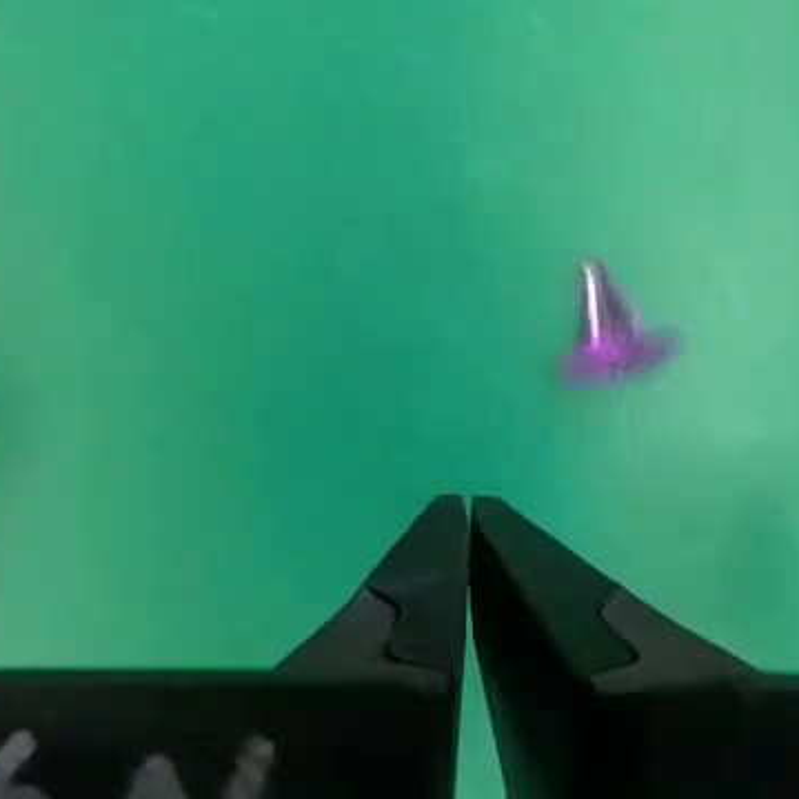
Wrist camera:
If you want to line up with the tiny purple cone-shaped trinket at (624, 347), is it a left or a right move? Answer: My answer: right.
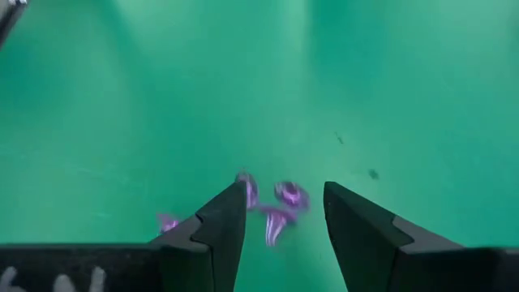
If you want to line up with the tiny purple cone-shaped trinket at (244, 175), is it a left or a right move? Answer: My answer: left.
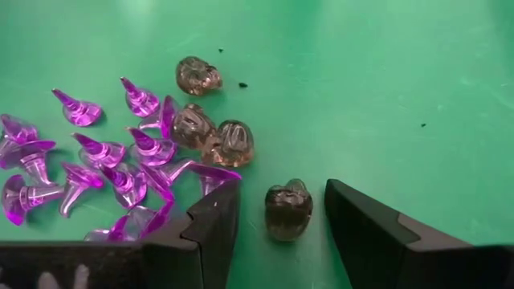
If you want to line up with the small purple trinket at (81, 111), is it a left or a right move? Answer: My answer: left.
